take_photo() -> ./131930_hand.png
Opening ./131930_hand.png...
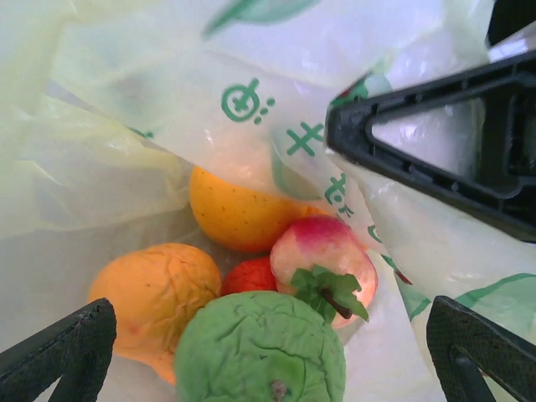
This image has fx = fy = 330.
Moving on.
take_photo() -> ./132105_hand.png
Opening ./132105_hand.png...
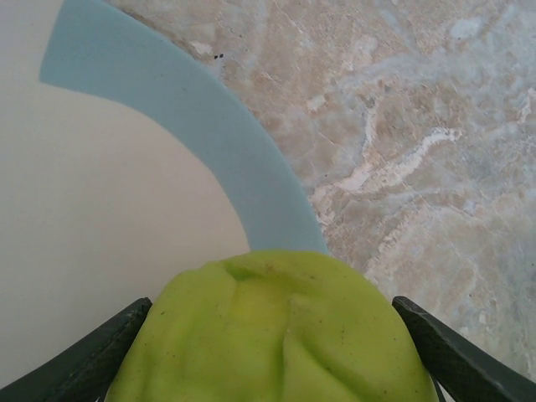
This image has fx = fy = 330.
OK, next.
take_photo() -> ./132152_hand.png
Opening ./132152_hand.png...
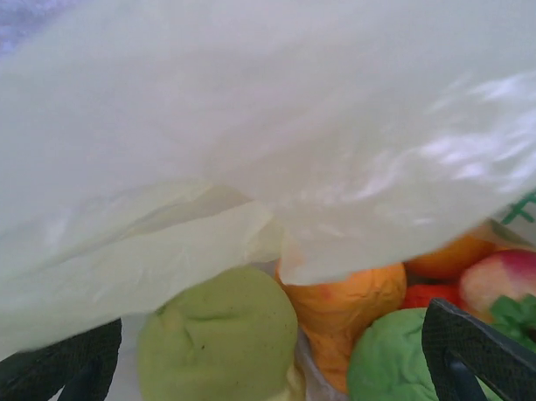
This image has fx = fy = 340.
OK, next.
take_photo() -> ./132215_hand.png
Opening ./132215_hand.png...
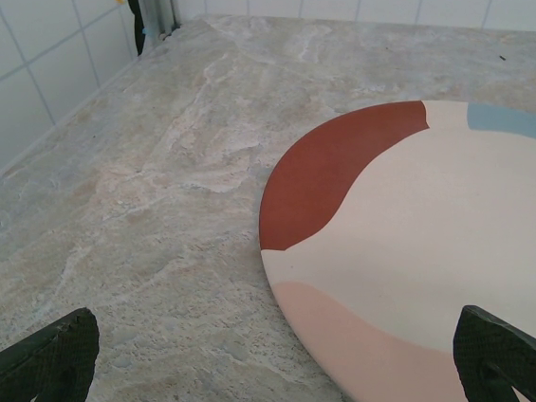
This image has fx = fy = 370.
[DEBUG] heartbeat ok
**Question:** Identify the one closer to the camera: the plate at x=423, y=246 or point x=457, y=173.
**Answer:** The plate at x=423, y=246.

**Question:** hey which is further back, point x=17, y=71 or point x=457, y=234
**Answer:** Point x=17, y=71.

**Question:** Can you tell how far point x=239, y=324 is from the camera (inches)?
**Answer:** About 6.4 in.

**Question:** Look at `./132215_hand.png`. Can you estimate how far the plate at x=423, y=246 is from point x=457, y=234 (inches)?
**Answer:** About 0.8 in.

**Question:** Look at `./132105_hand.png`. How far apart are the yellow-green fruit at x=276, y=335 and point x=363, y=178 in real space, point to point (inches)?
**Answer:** About 4.1 in.

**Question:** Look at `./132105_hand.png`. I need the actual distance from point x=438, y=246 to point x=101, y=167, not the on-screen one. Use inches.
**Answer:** About 6.2 in.

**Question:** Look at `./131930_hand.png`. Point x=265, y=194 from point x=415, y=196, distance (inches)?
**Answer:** About 3.2 in.

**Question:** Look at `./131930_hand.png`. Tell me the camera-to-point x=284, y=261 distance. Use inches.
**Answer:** About 6.5 in.

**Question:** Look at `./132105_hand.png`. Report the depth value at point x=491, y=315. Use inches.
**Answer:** About 7.0 in.

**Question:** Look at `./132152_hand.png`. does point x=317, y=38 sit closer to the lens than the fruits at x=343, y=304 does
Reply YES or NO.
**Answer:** NO.

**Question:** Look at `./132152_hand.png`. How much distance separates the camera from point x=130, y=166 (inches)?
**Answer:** About 7.7 in.

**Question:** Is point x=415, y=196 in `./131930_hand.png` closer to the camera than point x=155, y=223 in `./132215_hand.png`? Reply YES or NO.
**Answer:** YES.

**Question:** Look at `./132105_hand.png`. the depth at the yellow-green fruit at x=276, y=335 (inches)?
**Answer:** About 2.7 in.

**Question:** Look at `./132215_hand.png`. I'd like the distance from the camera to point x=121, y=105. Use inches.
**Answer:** About 12.3 in.

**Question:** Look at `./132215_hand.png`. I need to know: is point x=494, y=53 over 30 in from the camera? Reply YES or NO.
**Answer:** NO.

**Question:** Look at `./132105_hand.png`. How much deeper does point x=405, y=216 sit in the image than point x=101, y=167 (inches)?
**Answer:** About 2.2 in.

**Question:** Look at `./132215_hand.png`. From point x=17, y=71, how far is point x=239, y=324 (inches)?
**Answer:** About 11.9 in.

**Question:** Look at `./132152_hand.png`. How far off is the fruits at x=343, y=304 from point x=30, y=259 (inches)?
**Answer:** About 6.0 in.

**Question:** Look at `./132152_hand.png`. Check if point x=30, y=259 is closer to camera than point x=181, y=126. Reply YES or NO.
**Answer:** YES.

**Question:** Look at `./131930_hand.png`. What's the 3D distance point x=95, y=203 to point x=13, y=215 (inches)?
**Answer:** About 1.7 in.

